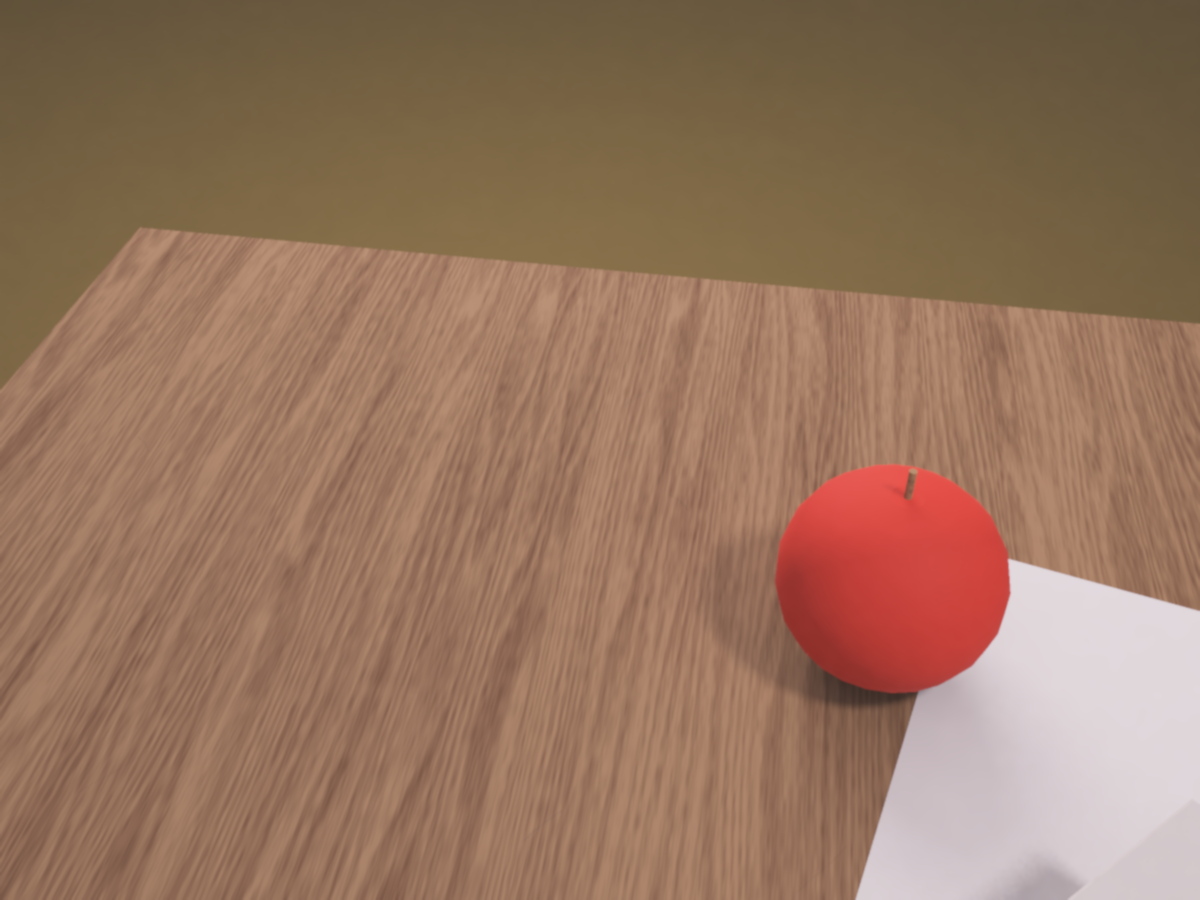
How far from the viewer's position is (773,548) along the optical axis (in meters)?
0.47

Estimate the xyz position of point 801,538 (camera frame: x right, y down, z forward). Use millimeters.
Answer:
(61, 27, 403)

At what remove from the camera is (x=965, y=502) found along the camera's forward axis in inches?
15.77

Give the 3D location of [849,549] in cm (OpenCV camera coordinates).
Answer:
(7.3, 2.9, 38.8)

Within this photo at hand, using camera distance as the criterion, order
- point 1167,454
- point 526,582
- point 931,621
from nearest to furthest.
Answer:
point 931,621 < point 526,582 < point 1167,454

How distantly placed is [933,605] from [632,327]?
0.24m

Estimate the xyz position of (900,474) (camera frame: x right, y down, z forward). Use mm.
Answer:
(92, 8, 407)

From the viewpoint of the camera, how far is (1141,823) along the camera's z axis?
0.39 meters

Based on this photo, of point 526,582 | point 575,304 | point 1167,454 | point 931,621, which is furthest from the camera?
point 575,304

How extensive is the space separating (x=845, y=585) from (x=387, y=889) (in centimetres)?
15.6

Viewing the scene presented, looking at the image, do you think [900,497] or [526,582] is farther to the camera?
[526,582]

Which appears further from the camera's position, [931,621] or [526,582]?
[526,582]

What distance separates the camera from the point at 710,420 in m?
0.53

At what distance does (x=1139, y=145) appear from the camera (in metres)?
2.20

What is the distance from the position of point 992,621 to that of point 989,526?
0.094 ft

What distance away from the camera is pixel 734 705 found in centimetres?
41.8

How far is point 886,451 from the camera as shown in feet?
1.71

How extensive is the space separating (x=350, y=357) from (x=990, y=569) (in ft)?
0.96

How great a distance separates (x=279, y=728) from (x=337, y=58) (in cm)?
221.6

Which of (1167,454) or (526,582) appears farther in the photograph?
(1167,454)

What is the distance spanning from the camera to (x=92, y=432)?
1.712 ft

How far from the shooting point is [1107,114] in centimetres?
229.5

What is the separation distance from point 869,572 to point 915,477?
0.104ft
